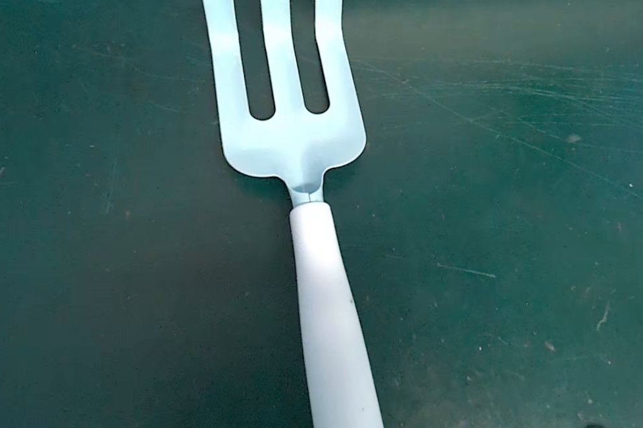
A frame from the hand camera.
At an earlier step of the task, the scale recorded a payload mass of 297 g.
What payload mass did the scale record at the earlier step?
The scale recorded a payload mass of 297 g.

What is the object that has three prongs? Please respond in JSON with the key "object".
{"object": "hand fork or hand rake"}

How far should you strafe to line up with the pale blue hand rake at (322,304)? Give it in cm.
left: 1.3 cm

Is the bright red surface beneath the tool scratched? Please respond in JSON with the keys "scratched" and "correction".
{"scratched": true, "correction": "The surface is dark green, not bright red."}

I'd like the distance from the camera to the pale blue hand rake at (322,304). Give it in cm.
16.2 cm

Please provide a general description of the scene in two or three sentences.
A pronged hand tool with a pale blue head and a whitish handle lies on a dark green surface. The surface bears a number of scratches and small marks. The tips of the prongs and the end of the handle extend beyond the frame.

